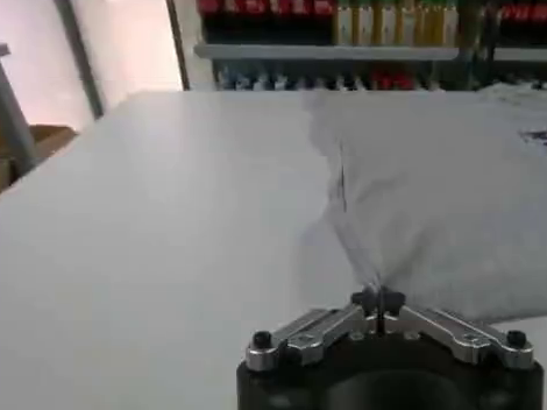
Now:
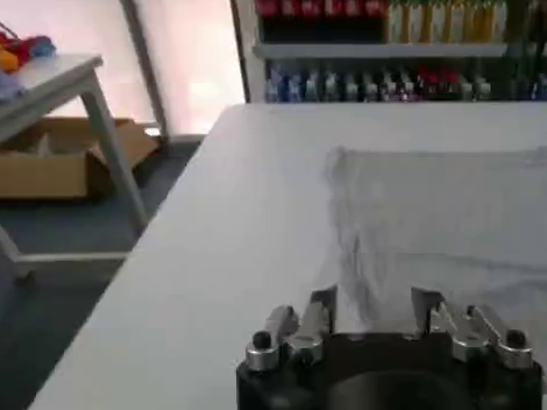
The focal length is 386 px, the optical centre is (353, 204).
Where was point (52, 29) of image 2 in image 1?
out of view
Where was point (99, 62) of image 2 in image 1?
[4, 50]
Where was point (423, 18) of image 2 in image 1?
[373, 20]
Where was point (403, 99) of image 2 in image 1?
hidden
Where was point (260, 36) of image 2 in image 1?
[202, 36]
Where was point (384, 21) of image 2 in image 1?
[333, 22]
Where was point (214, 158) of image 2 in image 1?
[102, 142]
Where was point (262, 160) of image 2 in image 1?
[160, 143]
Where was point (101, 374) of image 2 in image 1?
out of view
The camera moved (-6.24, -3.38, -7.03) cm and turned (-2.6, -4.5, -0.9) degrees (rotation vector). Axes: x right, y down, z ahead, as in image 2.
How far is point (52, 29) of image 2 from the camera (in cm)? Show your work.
Same point in image 1: out of view, so can't triangulate
Estimated depth ~ 182.2 cm
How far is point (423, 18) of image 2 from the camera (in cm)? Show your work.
Same point in image 1: (373, 20)
Lens distortion: small
Without the rotation = (373, 20) rotated by (2.6, 4.5, 0.9) degrees = (408, -3)
Disparity in y = -3 - 18 = -21 px
Pixels from centre = -3 - 204 = -207 px
Depth = (focal length * move down - pixels from centre * move ahead) / disparity = (386 * (-3.38) - (-207) * (-7.03)) / (-21) = (-1304.68 - 1455.21) / (-21) = -2759.89 / (-21) = 131.4 cm
